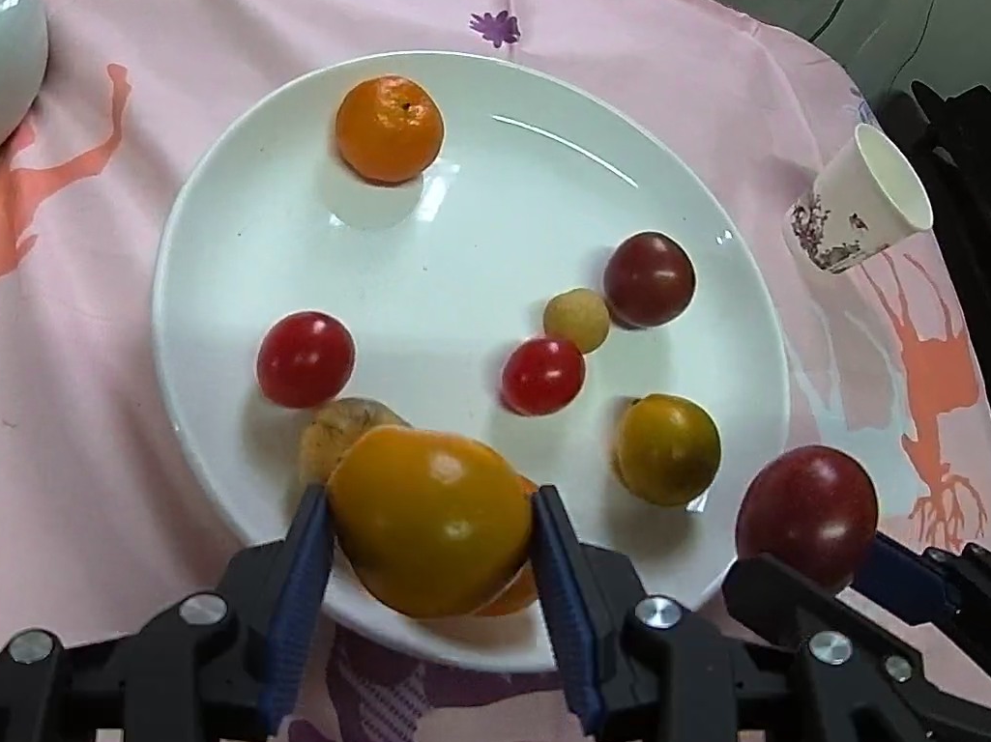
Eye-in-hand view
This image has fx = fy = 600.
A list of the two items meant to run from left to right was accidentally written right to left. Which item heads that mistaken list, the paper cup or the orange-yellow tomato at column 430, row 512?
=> the paper cup
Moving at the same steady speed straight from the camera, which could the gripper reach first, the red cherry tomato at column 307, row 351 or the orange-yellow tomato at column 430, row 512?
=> the orange-yellow tomato
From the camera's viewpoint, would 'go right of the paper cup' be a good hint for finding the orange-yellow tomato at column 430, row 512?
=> no
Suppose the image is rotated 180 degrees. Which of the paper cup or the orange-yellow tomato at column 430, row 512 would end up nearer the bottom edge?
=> the paper cup
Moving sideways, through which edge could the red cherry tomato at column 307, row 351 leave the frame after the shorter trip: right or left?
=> left
